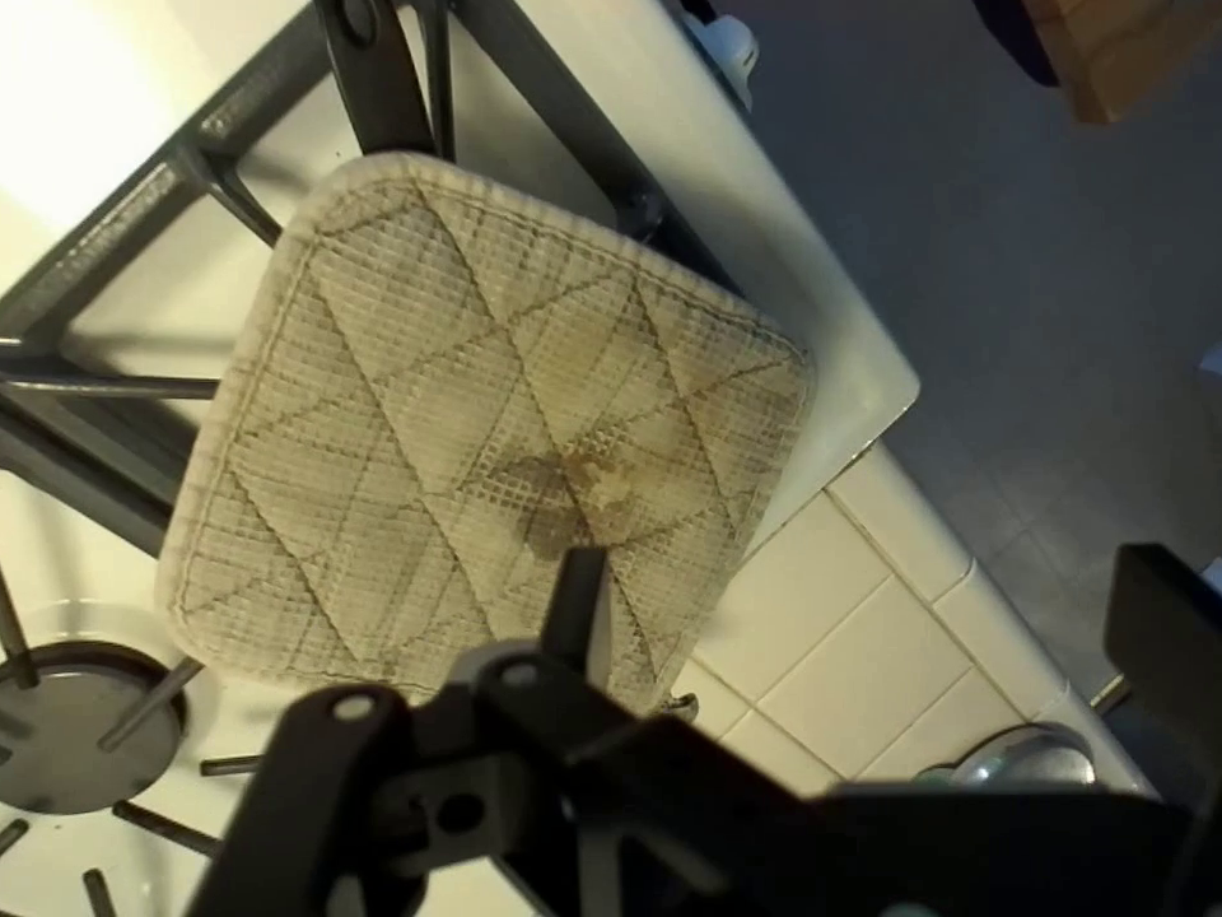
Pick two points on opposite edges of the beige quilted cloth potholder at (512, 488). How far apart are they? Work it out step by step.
True size ≈ 19.1 cm
Edge pixels: (228, 373), (728, 576)
Size in the image = sqrt((728 - 228)^2 + (576 - 373)^2) = 540 px
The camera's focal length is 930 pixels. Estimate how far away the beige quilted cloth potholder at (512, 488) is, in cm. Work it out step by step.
Depth = focal length * true size / size in the image = 930 * 19.1 / 540 = 32.9 cm
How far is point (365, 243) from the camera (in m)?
0.28
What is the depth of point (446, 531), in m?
0.33
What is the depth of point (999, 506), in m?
1.84
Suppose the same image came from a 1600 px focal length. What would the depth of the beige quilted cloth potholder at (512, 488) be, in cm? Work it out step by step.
Depth = focal length * true size / size in the image = 1600 * 19.1 / 540 = 56.6 cm
